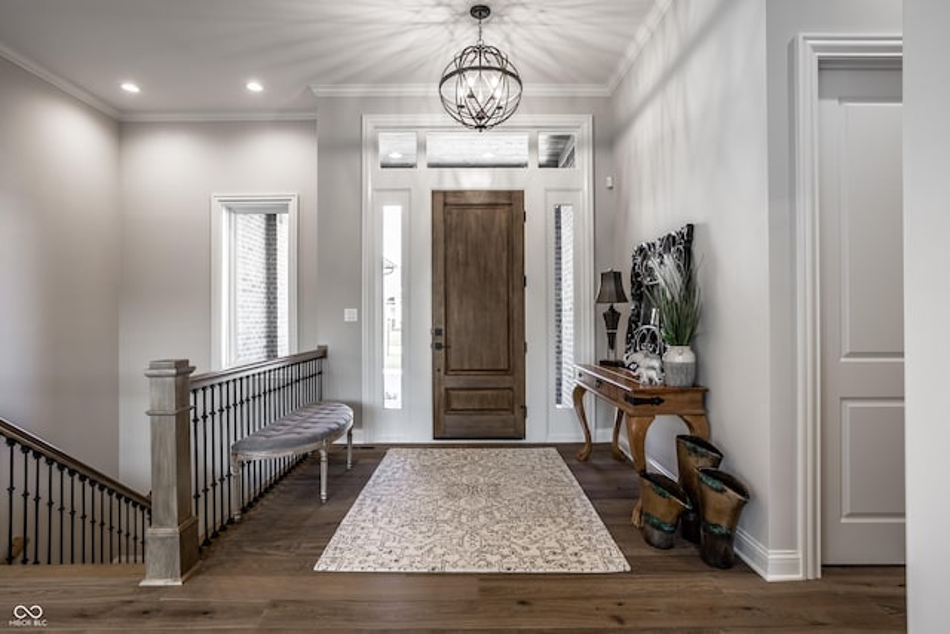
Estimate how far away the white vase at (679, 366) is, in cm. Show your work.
Opposite edges: (679, 345), (679, 387)
True size: about 22.4 cm
Size in pixels = 387 - 345 = 42 px
Focal length: about 460 px
Distance from the camera = focal length * true size / size in pixels = 460 * 22.4 / 42 = 245.3 cm
